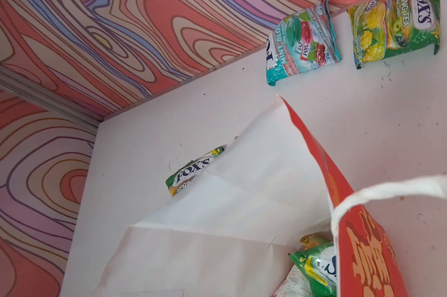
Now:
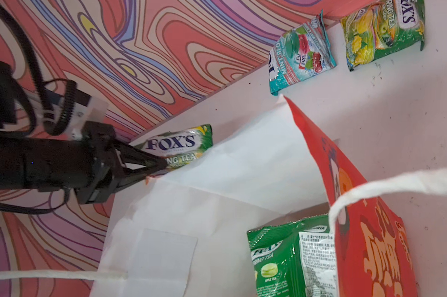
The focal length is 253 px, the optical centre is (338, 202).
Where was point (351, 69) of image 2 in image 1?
[359, 67]
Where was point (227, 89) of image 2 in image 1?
[218, 72]
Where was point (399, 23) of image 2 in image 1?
[414, 23]
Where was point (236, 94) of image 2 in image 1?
[227, 79]
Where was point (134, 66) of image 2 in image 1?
[109, 36]
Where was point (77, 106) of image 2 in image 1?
moved
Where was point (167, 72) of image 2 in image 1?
[148, 47]
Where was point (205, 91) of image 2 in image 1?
[191, 71]
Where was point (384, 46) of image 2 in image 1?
[396, 46]
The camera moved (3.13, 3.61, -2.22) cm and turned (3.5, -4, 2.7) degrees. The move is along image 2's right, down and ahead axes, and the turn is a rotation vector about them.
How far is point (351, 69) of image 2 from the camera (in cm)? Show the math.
Match in image 1: (359, 67)
Lens distortion: small, but non-square pixels can throw off triangulation
Estimated depth ≈ 46.8 cm
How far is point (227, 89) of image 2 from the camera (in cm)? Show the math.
Match in image 1: (218, 72)
Lens distortion: small, but non-square pixels can throw off triangulation
Estimated depth ≈ 64.7 cm
